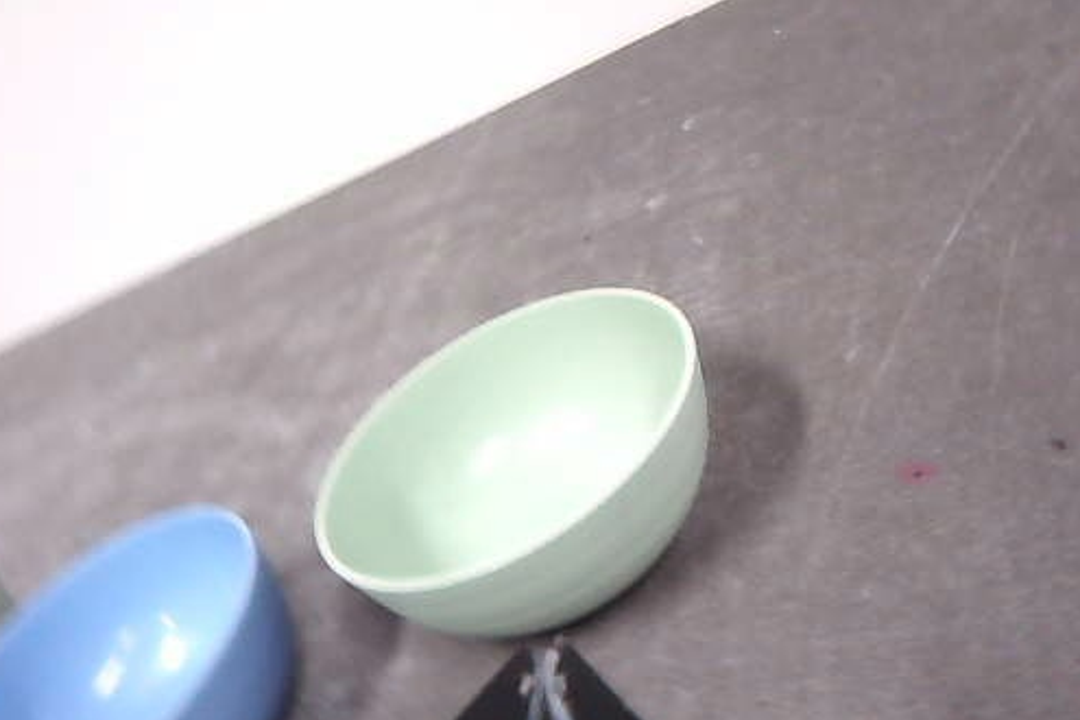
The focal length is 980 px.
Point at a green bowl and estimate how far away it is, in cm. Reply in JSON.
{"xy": [518, 465], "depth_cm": 37.8}
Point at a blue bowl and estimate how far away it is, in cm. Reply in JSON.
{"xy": [101, 690], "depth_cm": 38.8}
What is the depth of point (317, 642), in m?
0.379
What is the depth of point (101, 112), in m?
0.800
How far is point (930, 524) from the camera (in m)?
0.275
